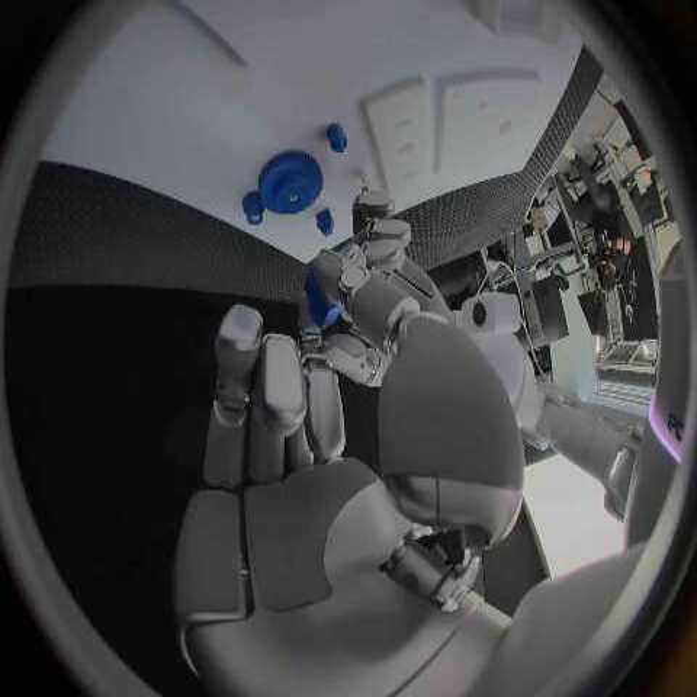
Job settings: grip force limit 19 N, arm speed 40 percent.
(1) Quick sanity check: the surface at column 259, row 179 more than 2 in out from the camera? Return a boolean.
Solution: True
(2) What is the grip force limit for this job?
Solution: The grip force limit is 19 N.
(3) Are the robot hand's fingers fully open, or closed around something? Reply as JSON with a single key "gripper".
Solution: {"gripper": "closed"}
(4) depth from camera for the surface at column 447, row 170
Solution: 7 in
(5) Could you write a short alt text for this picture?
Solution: A fisheye view of a grey robot hand near a pale surface with several small items on it.
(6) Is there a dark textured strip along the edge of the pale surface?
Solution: Yes, a dark textured strip runs along its edge.
